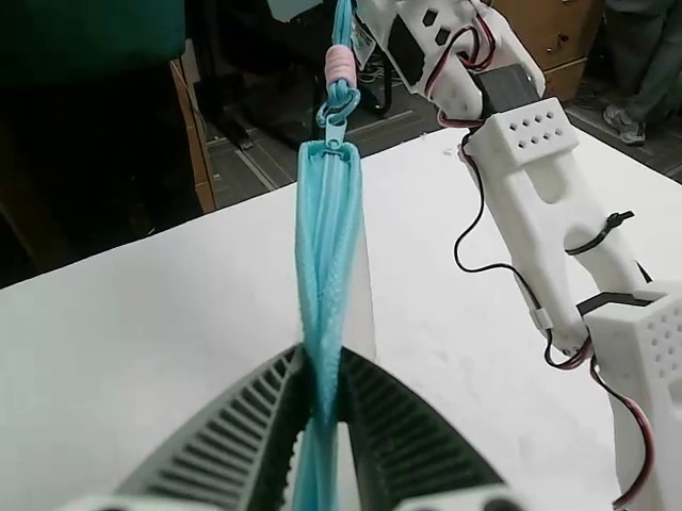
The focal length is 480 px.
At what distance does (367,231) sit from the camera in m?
0.619

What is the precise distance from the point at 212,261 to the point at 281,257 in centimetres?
8.2

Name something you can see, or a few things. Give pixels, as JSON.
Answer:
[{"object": "pouch", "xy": [327, 245]}]

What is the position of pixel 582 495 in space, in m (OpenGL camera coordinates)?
(0.191, -0.190, -0.382)

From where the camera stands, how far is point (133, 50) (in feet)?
3.285

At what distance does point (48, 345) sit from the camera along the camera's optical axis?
0.478 meters

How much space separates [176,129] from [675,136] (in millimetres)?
2264

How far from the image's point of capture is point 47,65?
3.114ft

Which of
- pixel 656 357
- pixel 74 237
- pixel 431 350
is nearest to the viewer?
pixel 656 357

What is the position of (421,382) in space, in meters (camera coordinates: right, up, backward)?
(0.075, -0.119, -0.452)

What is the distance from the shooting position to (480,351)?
1.581 ft

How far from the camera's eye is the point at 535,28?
2.066 meters

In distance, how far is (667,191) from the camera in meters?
0.692

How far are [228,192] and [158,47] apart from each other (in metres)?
1.080

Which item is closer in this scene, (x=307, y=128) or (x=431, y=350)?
(x=431, y=350)

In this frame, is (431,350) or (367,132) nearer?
(431,350)

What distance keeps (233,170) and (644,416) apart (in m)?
2.152

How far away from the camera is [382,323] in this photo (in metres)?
0.505
